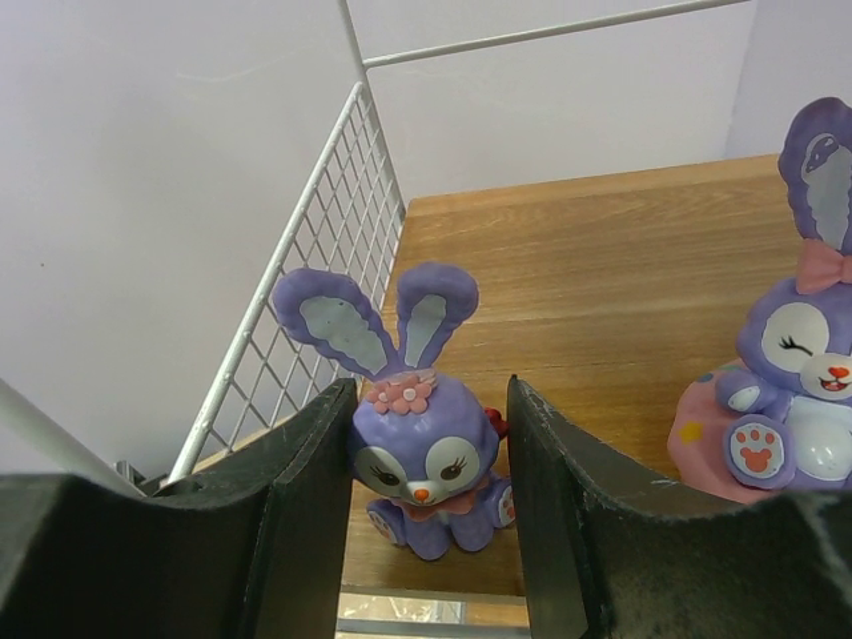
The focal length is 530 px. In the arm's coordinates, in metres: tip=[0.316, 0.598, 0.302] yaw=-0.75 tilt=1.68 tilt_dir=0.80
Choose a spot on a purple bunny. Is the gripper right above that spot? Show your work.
Purple bunny: pixel (424, 442)
Spot straight below the gripper: (449, 446)
Offset right in the image ≈ 0.003 m
Offset up in the image ≈ -0.033 m
Image right, in the arm's axes = (cos(yaw), sin(yaw)) = (cos(-0.75), sin(-0.75)) = (0.732, -0.682)
Image up, in the arm's axes = (-sin(yaw), cos(yaw)) = (0.682, 0.732)
Move = offset right × image right + offset up × image up = 0.003 × (0.732, -0.682) + (-0.033) × (0.682, 0.732) = (-0.020, -0.026) m
Target = tip + move = (0.316, 0.598) + (-0.020, -0.026) = (0.296, 0.572) m
Distance to move = √((-0.020)² + (-0.026)²) = 0.033 m
Lined up (within 0.02 m)? 0.033 ≥ 0.02, so no
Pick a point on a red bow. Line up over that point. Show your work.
Red bow: pixel (823, 266)
Spot straight below the gripper: (449, 446)
Offset right in the image ≈ 0.095 m
Offset up in the image ≈ -0.003 m
Image right, in the arm's axes = (cos(yaw), sin(yaw)) = (cos(-0.75), sin(-0.75)) = (0.732, -0.682)
Image up, in the arm's axes = (-sin(yaw), cos(yaw)) = (0.682, 0.732)
Move = offset right × image right + offset up × image up = 0.095 × (0.732, -0.682) + (-0.003) × (0.682, 0.732) = (0.067, -0.067) m
Target = tip + move = (0.316, 0.598) + (0.067, -0.067) = (0.383, 0.531) m
Distance to move = √(0.067² + (-0.067)²) = 0.095 m
Lined up already (within 0.02 m)? 0.095 ≥ 0.02, so no
